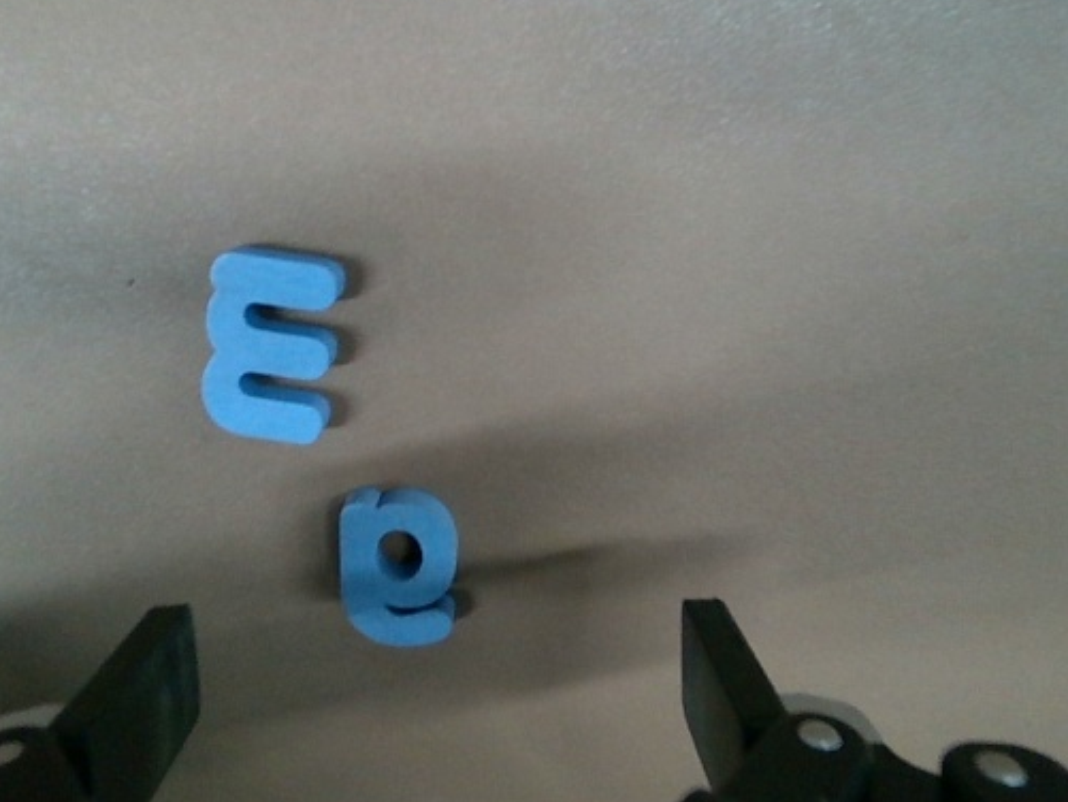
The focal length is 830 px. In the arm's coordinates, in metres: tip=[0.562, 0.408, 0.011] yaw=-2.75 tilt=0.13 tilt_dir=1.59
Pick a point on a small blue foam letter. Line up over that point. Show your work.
Small blue foam letter: pixel (397, 602)
Spot straight below the gripper: (443, 601)
Error right in the picture ≈ -0.009 m
Error up in the picture ≈ -0.001 m
Picture right, in the arm's axes = (cos(yaw), sin(yaw)) = (cos(-2.75), sin(-2.75)) = (-0.924, -0.382)
Picture up, in the arm's axes = (-sin(yaw), cos(yaw)) = (0.382, -0.924)
Move = error right × picture right + error up × picture up = -0.009 × (-0.924, -0.382) + (-0.001) × (0.382, -0.924) = (0.008, 0.004) m
Target = tip + move = (0.562, 0.408) + (0.008, 0.004) = (0.570, 0.412) m
Distance to move = √(0.008² + 0.004²) = 0.009 m
Lined up before the move (within 0.02 m)? 0.009 < 0.02, so yes
